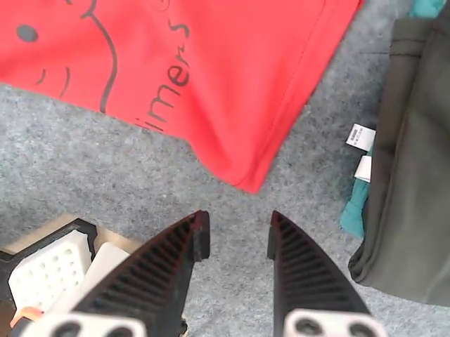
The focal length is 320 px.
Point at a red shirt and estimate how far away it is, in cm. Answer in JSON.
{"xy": [219, 75], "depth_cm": 18.5}
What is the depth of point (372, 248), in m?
0.17
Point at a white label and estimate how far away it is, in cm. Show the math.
Location: (361, 137)
Endpoints: (357, 147), (365, 127)
Size in the image = √((365 − 357)² + (147 − 127)²) = 22 px
True size ≈ 1.3 cm
Distance = focal length × true size / size in the image = 320 × 1.3 / 22 = 18.9 cm
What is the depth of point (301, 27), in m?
0.18
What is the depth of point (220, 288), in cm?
24.5
